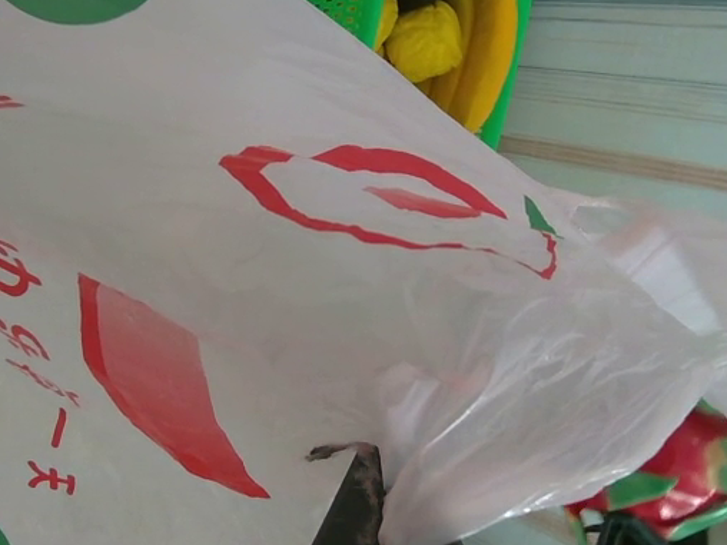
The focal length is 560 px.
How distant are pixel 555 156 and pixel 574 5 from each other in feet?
0.723

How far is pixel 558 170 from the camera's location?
2.669ft

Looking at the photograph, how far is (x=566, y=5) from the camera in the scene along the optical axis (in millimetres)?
809

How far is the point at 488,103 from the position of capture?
1.675ft

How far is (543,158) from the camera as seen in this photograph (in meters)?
0.826

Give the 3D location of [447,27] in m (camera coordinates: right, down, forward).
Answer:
(0.072, -0.210, 0.477)

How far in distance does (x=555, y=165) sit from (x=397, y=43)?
16.72 inches

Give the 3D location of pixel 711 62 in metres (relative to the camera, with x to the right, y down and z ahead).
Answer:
(0.456, -0.275, 0.715)

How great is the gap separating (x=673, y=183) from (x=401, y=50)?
467 millimetres

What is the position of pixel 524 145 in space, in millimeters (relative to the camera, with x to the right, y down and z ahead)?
(244, -193, 841)

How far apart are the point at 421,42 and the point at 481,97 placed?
0.076 meters

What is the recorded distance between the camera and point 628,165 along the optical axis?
2.511 ft

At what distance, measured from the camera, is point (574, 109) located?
0.804 metres

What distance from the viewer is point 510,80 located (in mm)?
556

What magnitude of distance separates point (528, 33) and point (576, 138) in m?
0.180

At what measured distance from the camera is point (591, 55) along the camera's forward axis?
0.792m

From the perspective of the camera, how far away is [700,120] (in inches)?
28.39
